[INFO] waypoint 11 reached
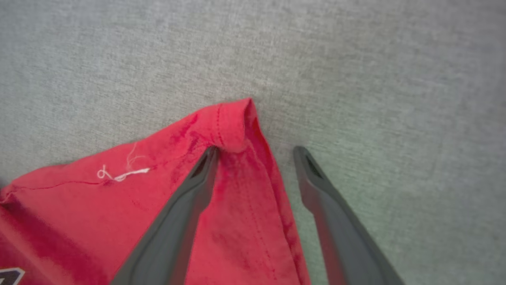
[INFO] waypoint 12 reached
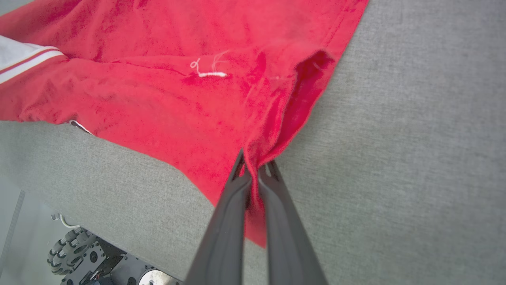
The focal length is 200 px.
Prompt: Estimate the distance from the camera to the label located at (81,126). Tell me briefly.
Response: The label located at (81,126) sits 21.2 cm from the camera.

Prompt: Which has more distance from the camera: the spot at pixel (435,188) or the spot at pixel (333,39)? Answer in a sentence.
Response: Between the spot at pixel (333,39) and the spot at pixel (435,188), the more distant from the lens is the spot at pixel (333,39).

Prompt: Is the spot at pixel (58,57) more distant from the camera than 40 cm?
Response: Nope.

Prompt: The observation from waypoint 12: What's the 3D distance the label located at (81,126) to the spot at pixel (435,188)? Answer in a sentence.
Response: Taking depth into account, the label located at (81,126) and the spot at pixel (435,188) are 33.0 cm apart.

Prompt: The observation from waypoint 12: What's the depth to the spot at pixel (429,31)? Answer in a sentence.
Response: The distance between the lens and the spot at pixel (429,31) is 14.0 cm.

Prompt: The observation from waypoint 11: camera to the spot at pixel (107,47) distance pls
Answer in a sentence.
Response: In camera coordinates, the spot at pixel (107,47) has a depth of 11.2 cm.

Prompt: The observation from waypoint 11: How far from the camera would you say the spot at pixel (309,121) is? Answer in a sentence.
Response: Seen from the camera, the spot at pixel (309,121) lies at a depth of 9.8 cm.

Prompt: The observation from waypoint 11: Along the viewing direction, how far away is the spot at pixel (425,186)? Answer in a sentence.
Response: The camera depth at the spot at pixel (425,186) is 9.4 cm.

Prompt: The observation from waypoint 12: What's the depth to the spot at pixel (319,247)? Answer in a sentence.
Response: The estimated depth of the spot at pixel (319,247) from the camera is 14.2 cm.

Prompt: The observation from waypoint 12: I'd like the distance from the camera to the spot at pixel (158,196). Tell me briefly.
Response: The depth of the spot at pixel (158,196) is 18.2 cm.

